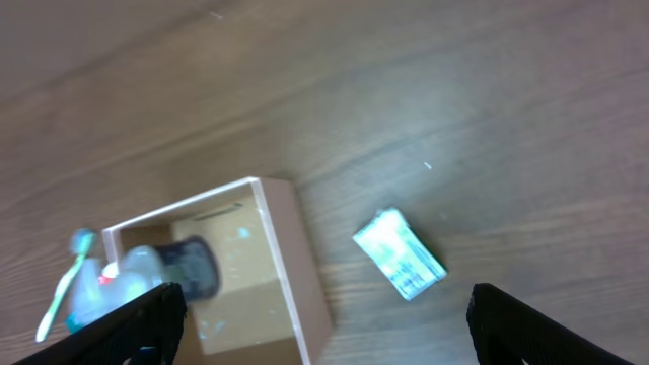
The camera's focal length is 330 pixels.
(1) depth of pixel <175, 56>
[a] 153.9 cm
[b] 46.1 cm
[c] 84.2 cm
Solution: [b]
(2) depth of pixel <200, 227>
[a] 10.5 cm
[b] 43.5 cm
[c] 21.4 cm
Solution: [b]
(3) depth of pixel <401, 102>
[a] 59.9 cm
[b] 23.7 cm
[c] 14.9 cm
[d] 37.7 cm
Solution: [d]
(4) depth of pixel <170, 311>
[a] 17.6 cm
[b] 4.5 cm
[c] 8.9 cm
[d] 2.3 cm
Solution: [c]
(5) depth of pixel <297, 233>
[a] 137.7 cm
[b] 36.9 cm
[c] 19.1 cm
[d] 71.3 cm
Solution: [b]
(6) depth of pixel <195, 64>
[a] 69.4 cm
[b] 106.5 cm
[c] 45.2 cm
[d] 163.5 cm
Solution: [c]
